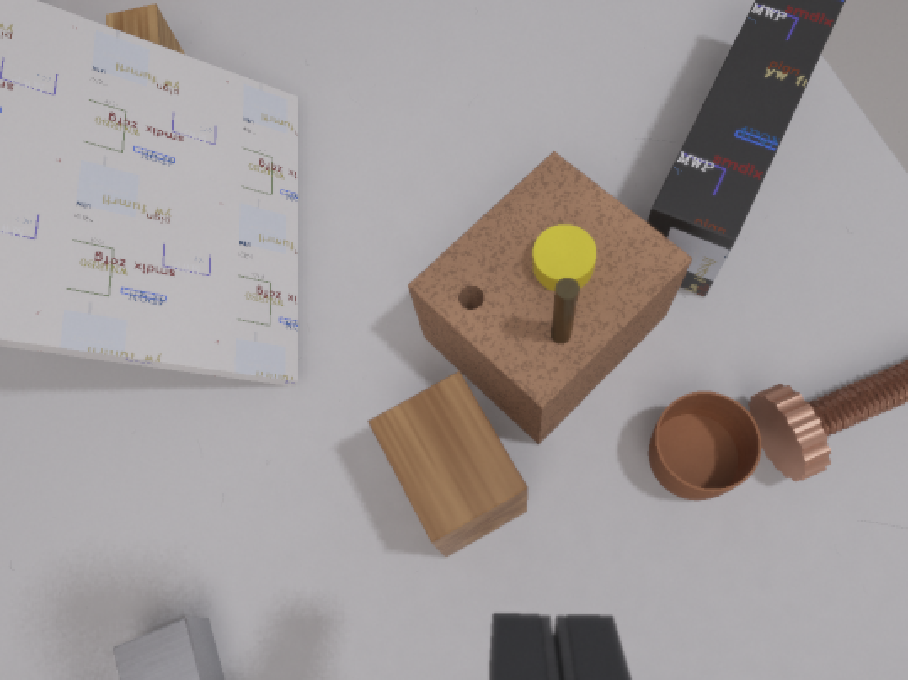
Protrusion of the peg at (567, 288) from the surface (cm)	4
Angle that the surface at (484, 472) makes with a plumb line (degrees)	90
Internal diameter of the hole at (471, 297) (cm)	1
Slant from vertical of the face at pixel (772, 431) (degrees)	0
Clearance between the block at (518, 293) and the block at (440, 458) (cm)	1
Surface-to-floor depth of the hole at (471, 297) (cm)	2
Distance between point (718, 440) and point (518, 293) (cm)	11
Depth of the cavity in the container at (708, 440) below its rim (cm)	3
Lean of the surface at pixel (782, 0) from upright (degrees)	90
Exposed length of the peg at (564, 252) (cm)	1
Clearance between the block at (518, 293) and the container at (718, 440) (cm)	3
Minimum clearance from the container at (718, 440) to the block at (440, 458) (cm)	5
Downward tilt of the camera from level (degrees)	68
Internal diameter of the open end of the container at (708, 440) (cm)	4
